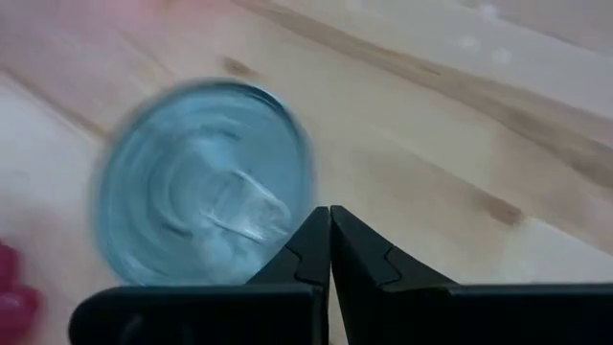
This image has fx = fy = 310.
Of the two, pixel (321, 16) and pixel (186, 185), the farther is pixel (321, 16).
The actual distance between pixel (300, 45) and pixel (426, 230) is close to five inches.
Pixel (300, 45) is more remote from the camera than pixel (514, 236) by two inches.
Of pixel (56, 47) and pixel (426, 230), the one farther from the camera is pixel (56, 47).
In camera coordinates, pixel (20, 21) has a depth of eight inches.
